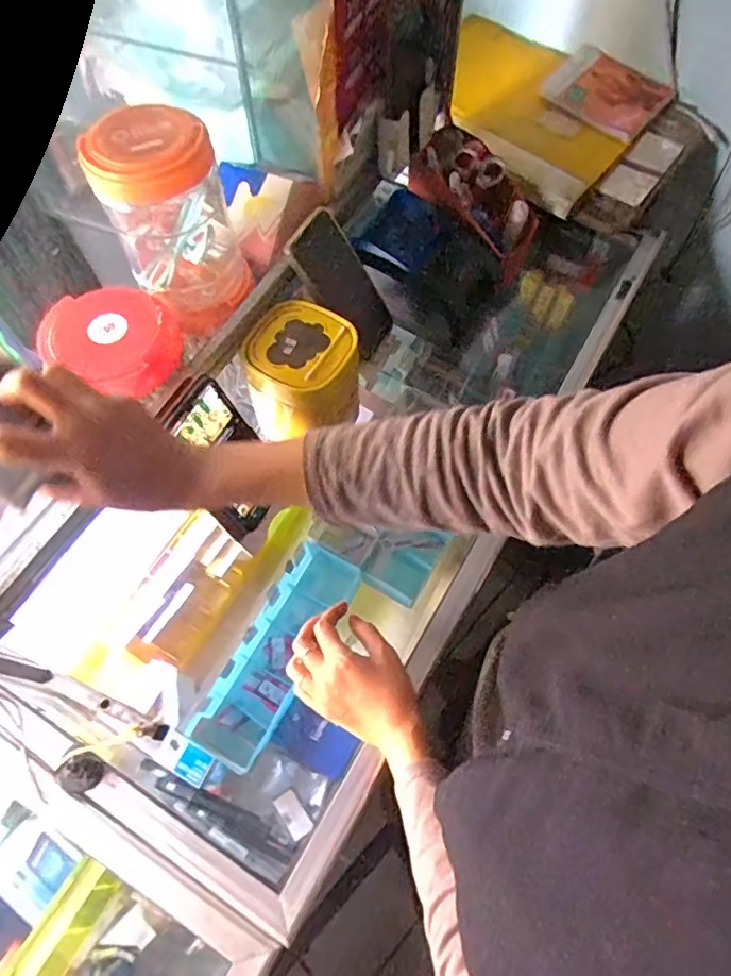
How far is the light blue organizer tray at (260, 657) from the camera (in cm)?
73.1
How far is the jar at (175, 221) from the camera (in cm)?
56.1
